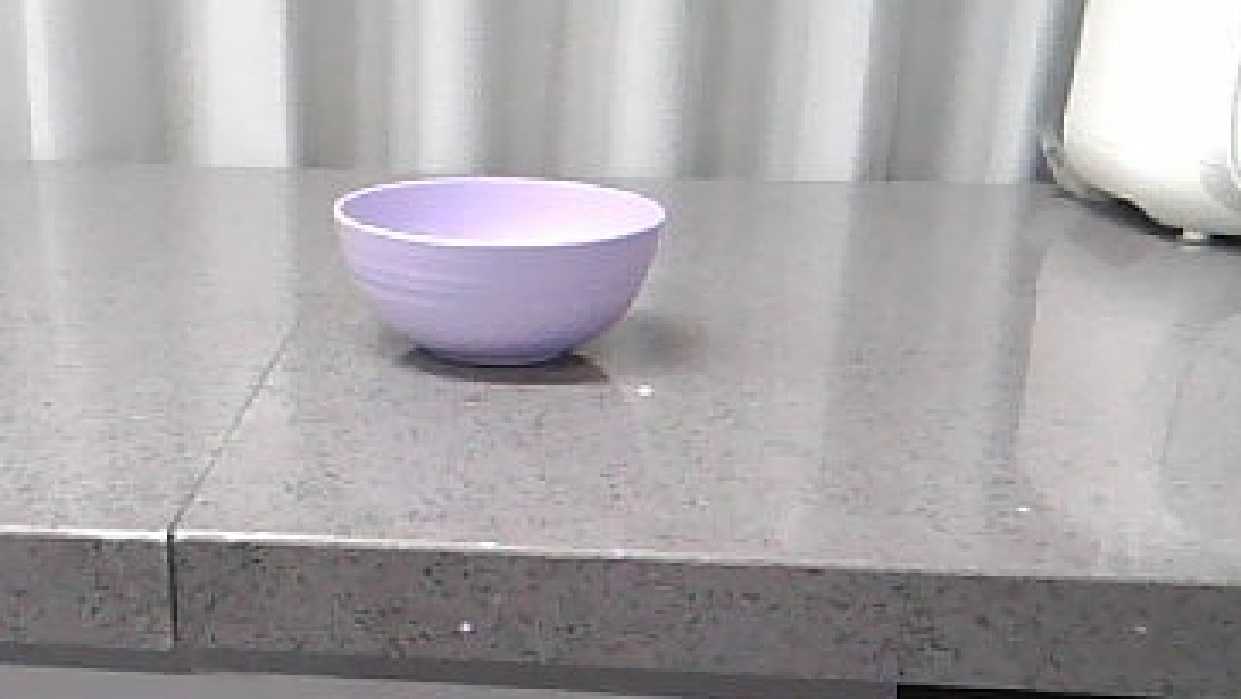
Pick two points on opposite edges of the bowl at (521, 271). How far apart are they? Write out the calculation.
Actual size ≈ 11.6 cm
Edge pixels: (349, 271), (646, 271)
Size in the image = 646 − 349 = 297 px
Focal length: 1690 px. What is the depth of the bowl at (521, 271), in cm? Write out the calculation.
Distance = focal length × actual size ÷ size in the image = 1690 × 11.6 ÷ 297 = 66.0 cm
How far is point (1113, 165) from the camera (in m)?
0.925
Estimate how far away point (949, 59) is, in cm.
109.2
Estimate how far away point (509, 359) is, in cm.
67.4
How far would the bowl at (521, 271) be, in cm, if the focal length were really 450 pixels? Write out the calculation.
Distance = focal length × actual size ÷ size in the image = 450 × 11.6 ÷ 297 = 17.6 cm
